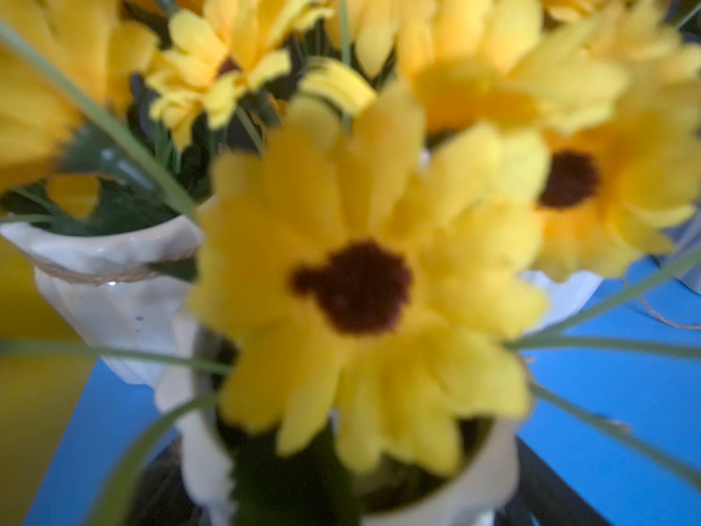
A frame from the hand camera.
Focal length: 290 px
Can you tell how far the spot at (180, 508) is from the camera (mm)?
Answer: 66
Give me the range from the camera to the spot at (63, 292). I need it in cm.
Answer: 10.1
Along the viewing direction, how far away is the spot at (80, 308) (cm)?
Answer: 10.4
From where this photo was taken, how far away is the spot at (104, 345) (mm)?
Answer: 118
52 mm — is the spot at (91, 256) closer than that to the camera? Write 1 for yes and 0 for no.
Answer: 0
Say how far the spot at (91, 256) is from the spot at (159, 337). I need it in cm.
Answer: 3.8
